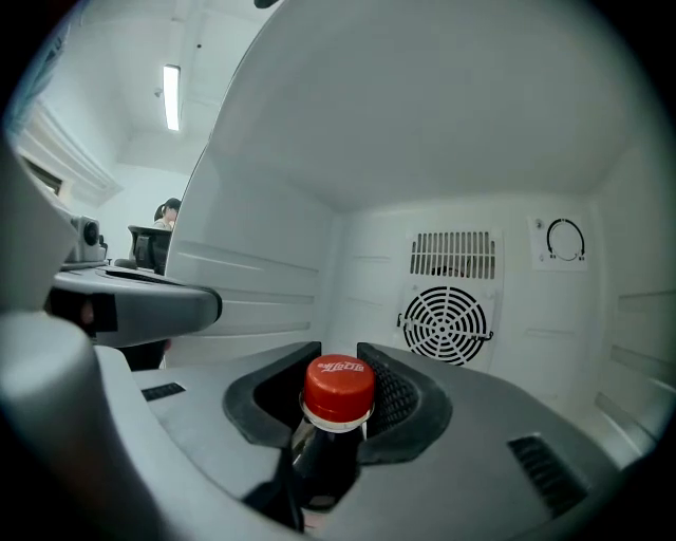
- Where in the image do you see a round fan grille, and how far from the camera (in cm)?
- (445,324), 14.5 centimetres
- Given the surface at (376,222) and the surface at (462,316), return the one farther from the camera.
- Of the surface at (376,222) and the surface at (462,316), the camera is farther from the surface at (376,222).
